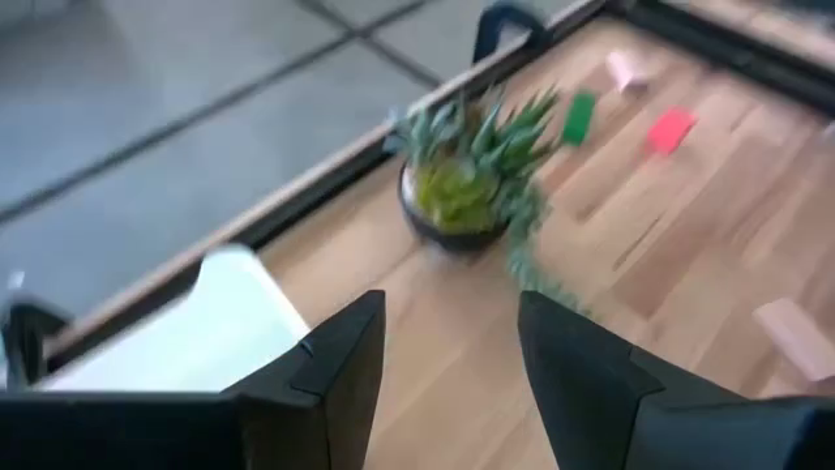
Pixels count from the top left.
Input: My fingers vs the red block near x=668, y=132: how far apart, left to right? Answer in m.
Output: right 0.249 m
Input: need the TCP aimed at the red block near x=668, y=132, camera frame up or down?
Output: up
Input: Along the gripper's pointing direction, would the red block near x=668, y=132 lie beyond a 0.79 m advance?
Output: no
